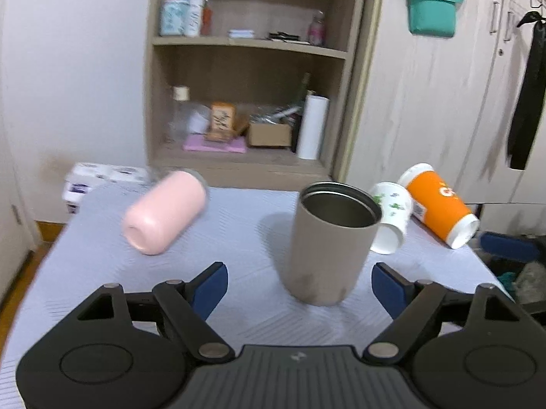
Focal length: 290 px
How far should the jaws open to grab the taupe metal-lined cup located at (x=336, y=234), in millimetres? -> Approx. 67 millimetres.
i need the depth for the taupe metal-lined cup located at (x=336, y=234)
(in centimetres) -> Approx. 21.8 centimetres.
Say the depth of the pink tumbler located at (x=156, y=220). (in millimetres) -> Approx. 264 millimetres.
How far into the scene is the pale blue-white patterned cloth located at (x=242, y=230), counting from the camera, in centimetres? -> Approx. 35.0 centimetres.
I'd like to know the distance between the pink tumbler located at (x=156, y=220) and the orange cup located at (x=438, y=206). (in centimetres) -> Approx. 37.0 centimetres.
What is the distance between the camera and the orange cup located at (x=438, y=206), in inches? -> Approx. 15.3 inches.
